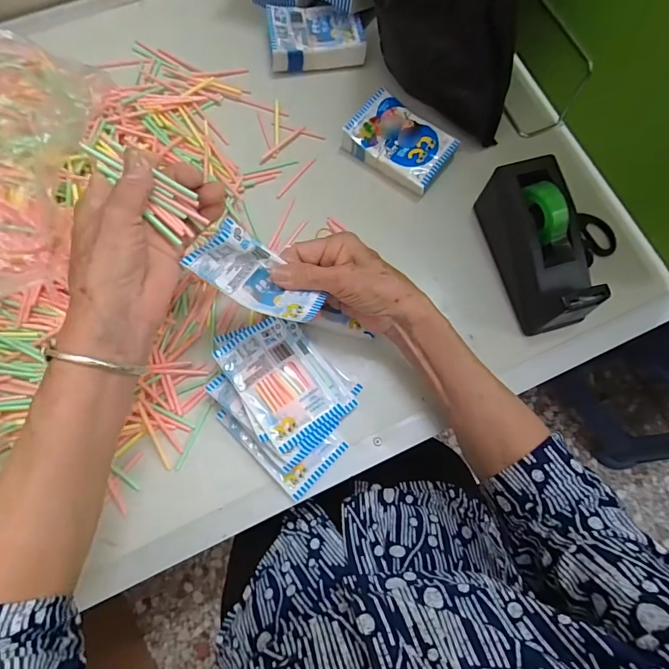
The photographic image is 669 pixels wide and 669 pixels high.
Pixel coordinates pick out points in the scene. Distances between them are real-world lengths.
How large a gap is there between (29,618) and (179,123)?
0.447m

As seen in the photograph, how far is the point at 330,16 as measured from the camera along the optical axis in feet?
1.601

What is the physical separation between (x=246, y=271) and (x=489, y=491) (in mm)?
268

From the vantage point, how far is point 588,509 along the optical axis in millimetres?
301

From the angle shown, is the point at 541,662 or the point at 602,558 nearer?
the point at 541,662

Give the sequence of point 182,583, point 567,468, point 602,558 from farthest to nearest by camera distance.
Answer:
1. point 182,583
2. point 567,468
3. point 602,558

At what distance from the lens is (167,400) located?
1.293ft

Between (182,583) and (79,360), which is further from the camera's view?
(182,583)

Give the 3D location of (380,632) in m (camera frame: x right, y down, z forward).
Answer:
(0.030, 0.190, 0.273)

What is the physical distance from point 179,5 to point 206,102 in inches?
6.23

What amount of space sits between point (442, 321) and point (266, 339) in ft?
0.502

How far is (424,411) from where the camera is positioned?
0.394 meters

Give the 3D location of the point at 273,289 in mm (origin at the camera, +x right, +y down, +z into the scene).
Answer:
(-49, -36, 346)

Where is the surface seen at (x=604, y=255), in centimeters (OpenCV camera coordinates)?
(28.1, -8.3, 43.5)

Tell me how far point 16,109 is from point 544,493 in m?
0.554

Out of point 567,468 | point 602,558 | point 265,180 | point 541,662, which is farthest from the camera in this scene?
point 265,180

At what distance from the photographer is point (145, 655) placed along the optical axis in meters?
0.899

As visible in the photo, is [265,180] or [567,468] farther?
[265,180]

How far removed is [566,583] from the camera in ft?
0.930

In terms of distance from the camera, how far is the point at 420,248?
439 millimetres

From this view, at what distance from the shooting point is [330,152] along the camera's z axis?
46.9cm

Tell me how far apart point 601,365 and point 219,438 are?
107.1cm

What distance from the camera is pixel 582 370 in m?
1.081
